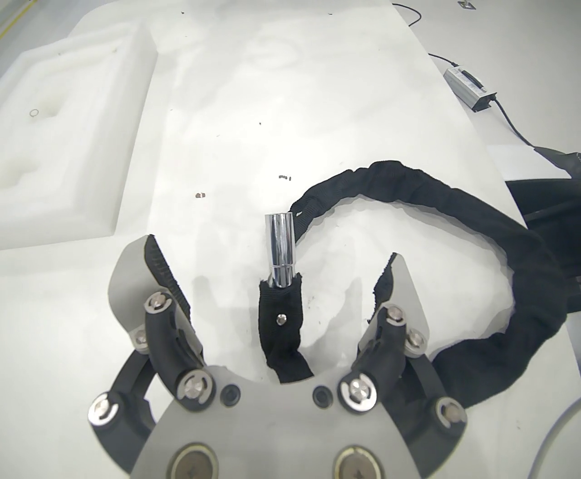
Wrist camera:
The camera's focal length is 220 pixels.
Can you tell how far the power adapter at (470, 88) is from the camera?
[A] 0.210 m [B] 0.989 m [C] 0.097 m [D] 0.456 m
B
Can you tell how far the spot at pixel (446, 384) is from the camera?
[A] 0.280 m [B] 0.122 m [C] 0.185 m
B
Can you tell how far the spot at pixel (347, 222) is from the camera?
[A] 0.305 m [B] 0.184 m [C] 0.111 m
B
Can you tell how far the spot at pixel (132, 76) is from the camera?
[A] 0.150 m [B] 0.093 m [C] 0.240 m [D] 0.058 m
C
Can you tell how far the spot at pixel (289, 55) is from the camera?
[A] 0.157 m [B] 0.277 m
B
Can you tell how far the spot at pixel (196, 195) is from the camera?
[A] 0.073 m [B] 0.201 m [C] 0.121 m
B
